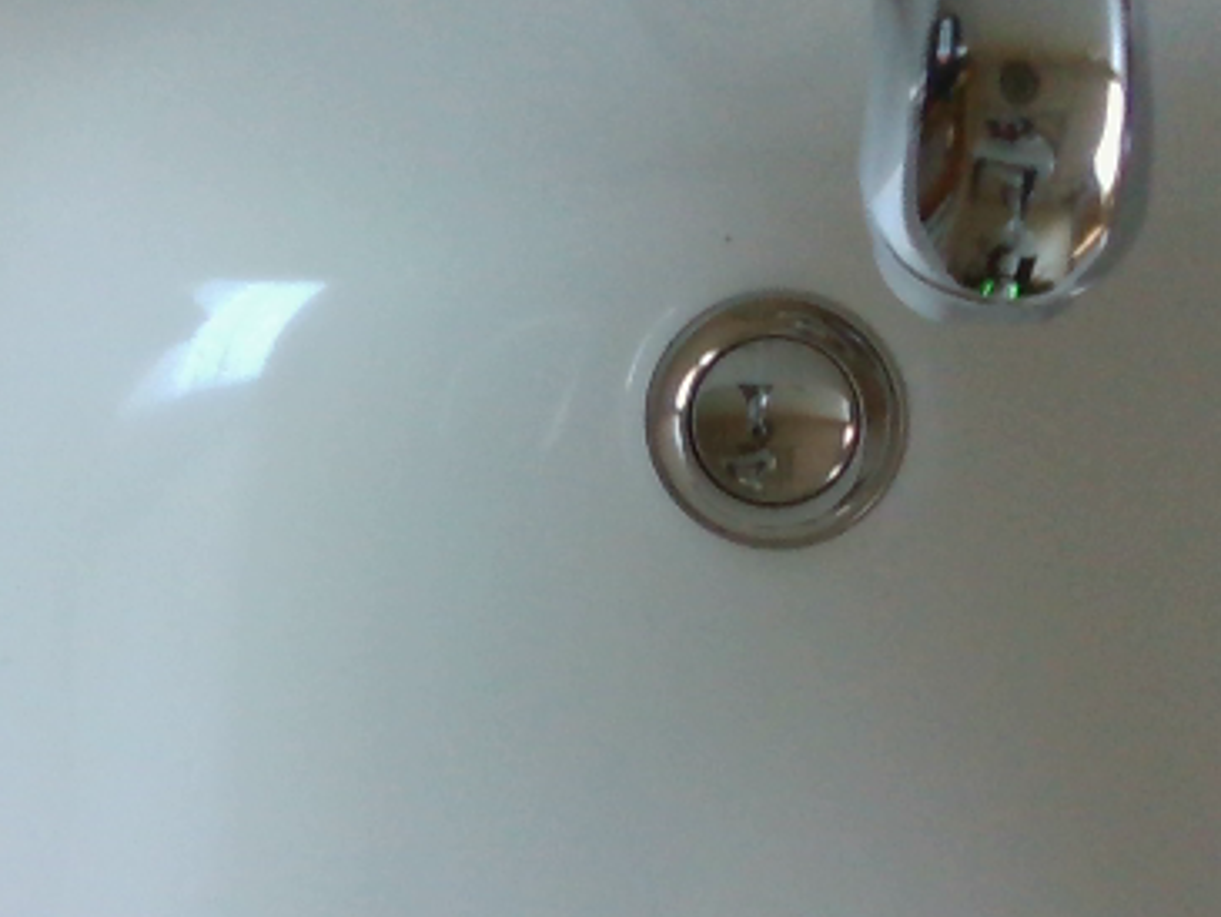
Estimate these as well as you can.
To fit around the drain @ column 774, row 406, the fingers should spread 55 millimeters.
The drain @ column 774, row 406 has a depth from the camera of 437 millimeters.
